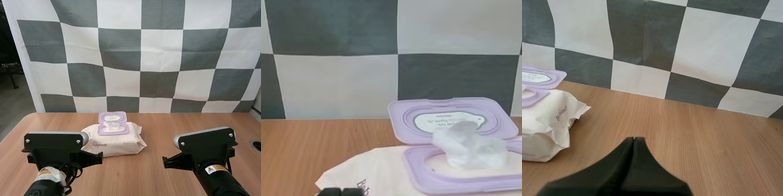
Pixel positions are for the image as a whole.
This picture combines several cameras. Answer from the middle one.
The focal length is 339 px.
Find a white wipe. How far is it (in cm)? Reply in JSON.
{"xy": [469, 148], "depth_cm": 24.6}
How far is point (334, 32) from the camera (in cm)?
40.9
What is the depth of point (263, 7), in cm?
38.5
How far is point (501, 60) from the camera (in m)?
0.43
